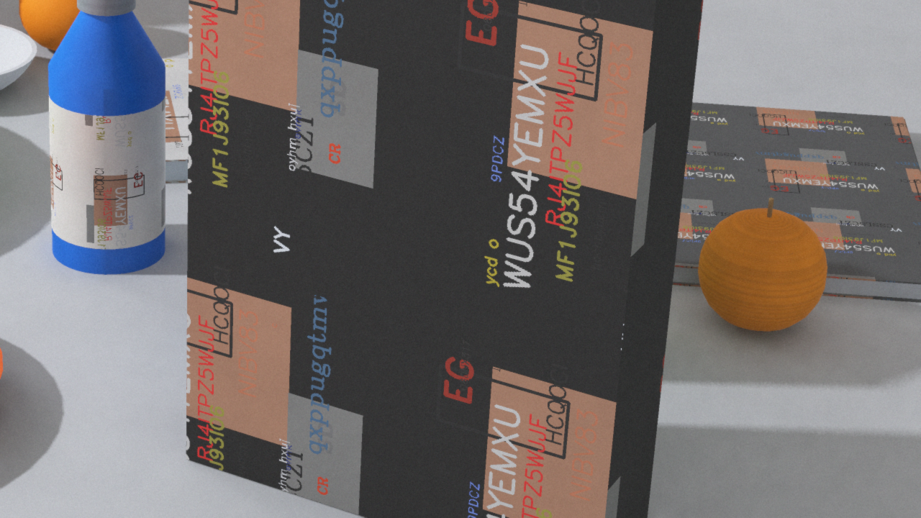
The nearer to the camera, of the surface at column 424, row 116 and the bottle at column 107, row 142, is the surface at column 424, row 116.
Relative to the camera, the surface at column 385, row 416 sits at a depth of 1043 mm.
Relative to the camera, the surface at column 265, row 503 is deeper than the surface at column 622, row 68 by 153 mm.
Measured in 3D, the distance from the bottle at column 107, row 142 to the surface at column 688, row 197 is 340 mm.
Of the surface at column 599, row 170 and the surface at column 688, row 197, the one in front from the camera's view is the surface at column 599, row 170.
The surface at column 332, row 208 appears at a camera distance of 1013 mm.
